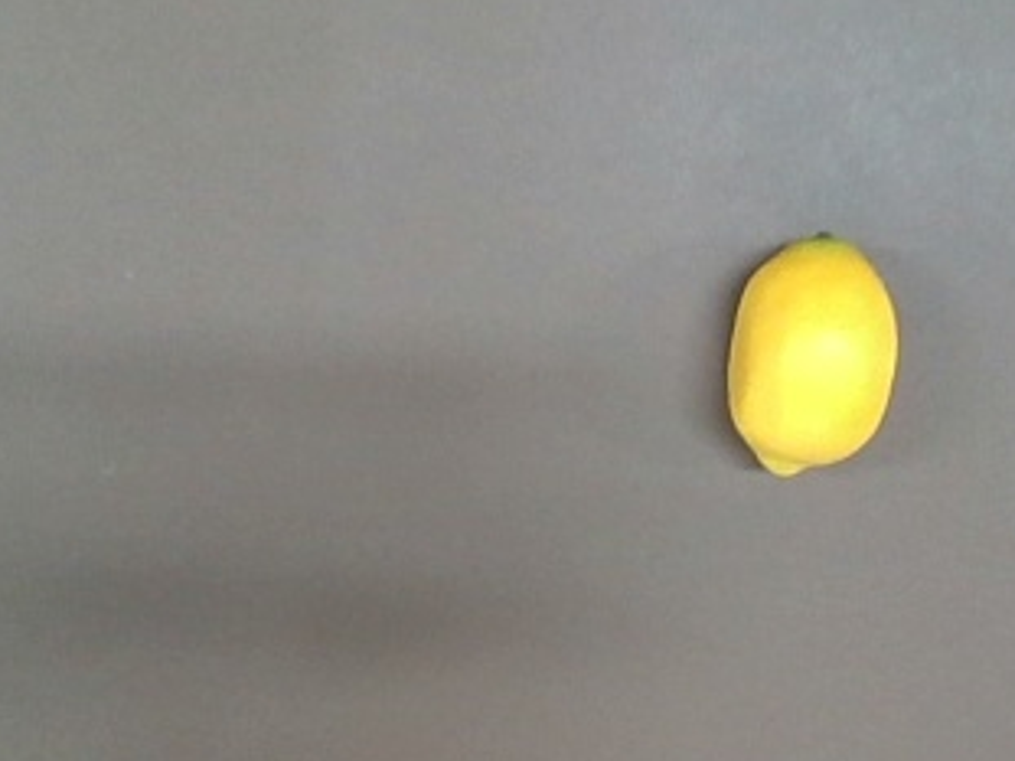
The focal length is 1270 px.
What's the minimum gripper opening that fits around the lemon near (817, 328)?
About 6.1 cm, judging by the image.
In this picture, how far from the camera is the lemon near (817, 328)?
I'd say 45.8 cm.
